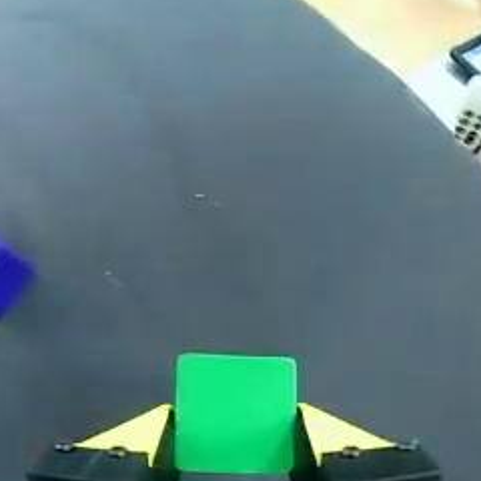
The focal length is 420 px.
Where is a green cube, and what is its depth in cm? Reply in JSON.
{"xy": [235, 411], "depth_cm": 10.1}
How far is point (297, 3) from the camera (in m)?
0.230
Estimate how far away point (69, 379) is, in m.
0.162
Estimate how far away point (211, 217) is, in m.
0.183
